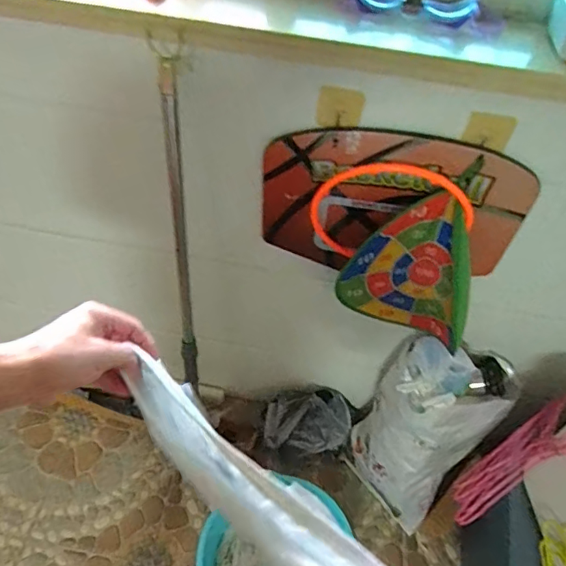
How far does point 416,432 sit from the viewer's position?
39.62 inches

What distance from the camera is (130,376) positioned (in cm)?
45.5

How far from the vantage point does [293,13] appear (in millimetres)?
721

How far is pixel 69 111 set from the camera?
79.9 cm

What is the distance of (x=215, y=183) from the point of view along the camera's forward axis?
30.96 inches

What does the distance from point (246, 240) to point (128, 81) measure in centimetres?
32.9

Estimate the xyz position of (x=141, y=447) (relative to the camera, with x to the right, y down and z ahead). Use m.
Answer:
(-0.392, 0.455, 1.385)

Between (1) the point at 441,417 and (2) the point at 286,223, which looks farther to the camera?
(1) the point at 441,417

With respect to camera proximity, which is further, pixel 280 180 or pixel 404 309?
pixel 404 309

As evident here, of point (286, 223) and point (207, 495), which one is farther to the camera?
point (286, 223)

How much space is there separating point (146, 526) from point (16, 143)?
3.116 ft

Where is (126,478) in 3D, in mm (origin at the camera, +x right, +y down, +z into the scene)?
(-415, 519, 1332)

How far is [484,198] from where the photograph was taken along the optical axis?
751 mm

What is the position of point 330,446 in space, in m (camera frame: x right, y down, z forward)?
(0.127, 0.434, 1.335)

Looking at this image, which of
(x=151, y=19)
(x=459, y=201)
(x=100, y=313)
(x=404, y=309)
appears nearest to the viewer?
(x=100, y=313)

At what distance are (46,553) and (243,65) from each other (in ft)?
3.98

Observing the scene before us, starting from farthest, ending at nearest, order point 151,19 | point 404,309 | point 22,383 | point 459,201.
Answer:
1. point 404,309
2. point 459,201
3. point 151,19
4. point 22,383

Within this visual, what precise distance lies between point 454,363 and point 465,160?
44.8 centimetres

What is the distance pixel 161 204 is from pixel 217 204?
194 mm

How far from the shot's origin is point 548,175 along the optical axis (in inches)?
28.86

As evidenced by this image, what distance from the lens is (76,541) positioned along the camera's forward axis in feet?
4.05

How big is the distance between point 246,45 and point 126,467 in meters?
1.14

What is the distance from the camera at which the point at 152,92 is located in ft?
2.40
